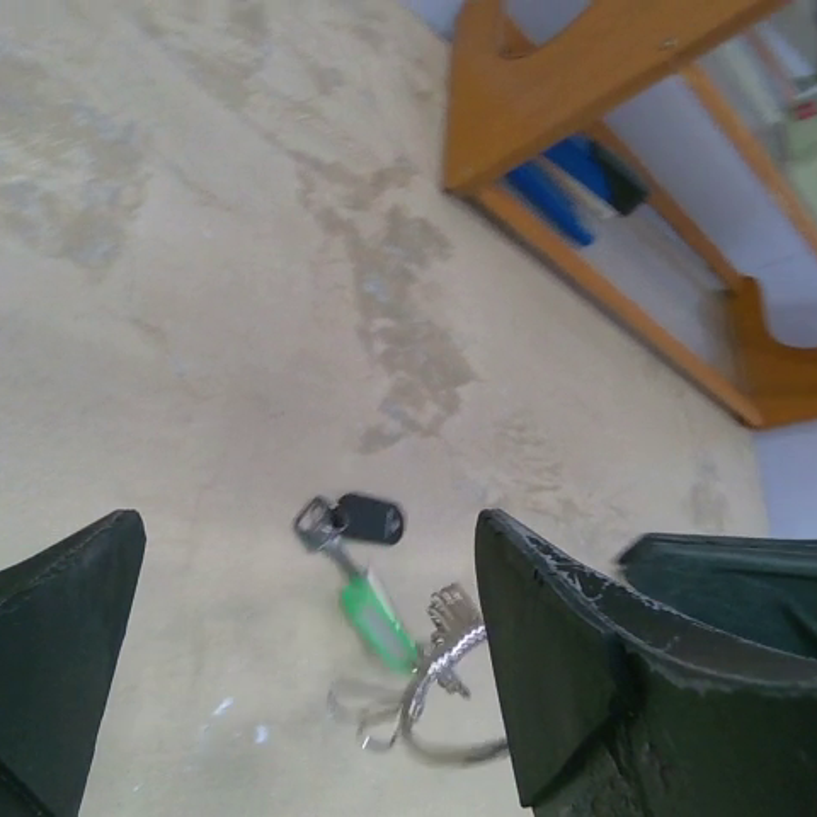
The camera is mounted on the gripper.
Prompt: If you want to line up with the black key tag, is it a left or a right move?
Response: right

